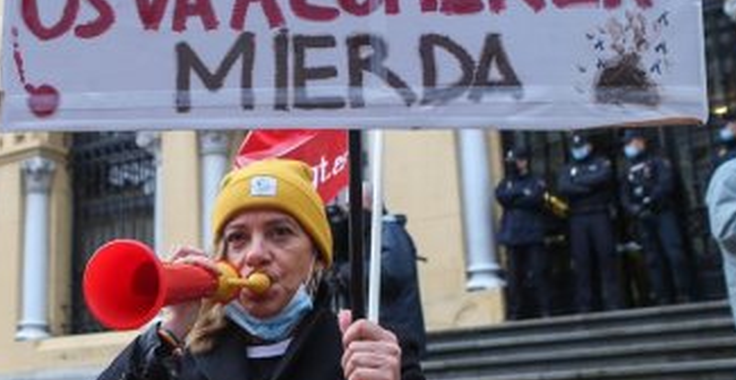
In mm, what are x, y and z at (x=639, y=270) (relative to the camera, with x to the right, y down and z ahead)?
(2460, 727, 9512)

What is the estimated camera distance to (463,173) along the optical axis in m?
9.88

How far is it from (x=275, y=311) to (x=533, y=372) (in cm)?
593

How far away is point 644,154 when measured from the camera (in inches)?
354

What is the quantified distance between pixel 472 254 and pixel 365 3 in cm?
742

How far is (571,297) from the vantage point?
9554mm

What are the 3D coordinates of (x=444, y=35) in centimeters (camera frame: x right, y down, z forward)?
(17, -36, 232)

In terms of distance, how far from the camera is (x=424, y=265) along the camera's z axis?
32.4 feet

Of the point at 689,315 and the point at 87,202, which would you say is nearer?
the point at 689,315

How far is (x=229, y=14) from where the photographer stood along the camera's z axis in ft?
7.52

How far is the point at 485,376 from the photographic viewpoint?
25.5 ft

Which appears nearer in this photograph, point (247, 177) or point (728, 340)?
point (247, 177)

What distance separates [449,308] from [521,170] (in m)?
1.50

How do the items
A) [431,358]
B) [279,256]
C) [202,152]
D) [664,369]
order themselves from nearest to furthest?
[279,256] → [664,369] → [431,358] → [202,152]

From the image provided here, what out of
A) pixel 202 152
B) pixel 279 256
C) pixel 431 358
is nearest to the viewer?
pixel 279 256

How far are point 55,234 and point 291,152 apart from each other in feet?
20.4

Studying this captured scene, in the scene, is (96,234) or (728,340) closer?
(728,340)

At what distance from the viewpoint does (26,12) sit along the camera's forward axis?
89.9 inches

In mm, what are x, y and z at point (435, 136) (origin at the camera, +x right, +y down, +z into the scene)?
(658, -530, 9965)

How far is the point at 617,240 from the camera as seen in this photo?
9.61m

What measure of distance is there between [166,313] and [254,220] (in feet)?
0.90

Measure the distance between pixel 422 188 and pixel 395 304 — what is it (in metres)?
4.26

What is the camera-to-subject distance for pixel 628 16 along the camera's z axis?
241cm
